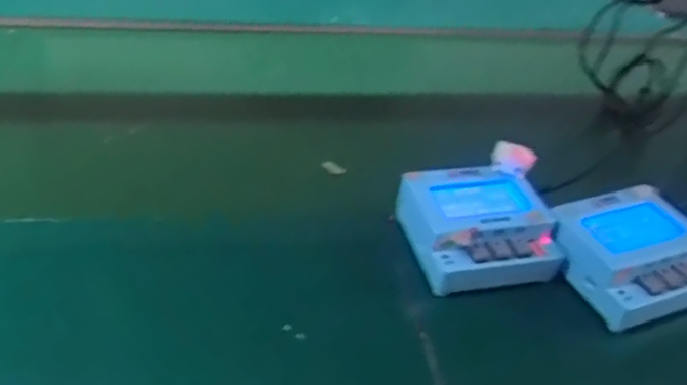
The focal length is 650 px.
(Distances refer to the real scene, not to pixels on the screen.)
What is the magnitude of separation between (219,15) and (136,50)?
50.1cm

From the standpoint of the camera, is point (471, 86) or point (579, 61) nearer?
point (579, 61)

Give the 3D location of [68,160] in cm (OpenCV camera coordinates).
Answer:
(-29.8, -3.5, 70.8)

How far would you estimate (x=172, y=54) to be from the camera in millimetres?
1256

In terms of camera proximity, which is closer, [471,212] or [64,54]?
[471,212]

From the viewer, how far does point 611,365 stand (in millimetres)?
486

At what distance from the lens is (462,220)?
49.3cm

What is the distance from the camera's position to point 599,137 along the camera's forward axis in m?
0.83

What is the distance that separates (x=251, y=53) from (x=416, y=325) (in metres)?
1.07

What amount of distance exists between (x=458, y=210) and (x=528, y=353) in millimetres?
117

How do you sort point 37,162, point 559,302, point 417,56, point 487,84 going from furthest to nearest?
point 417,56
point 487,84
point 37,162
point 559,302

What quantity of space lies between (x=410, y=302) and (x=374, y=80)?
92.7cm

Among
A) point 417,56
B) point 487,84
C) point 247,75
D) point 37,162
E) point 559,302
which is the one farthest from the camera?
point 247,75

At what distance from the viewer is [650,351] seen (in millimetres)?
489

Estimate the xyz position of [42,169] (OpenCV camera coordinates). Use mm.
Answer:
(-332, -25, 723)

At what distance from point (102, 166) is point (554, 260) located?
46.4cm

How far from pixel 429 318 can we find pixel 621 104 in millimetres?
522

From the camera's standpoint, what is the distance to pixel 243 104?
69.7 cm

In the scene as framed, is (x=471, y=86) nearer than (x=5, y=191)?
No

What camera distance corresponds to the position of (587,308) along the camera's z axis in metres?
0.49

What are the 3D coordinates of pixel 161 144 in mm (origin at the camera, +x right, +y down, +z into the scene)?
(-185, -48, 666)

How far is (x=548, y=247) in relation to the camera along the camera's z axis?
505mm

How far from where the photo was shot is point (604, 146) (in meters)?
0.87
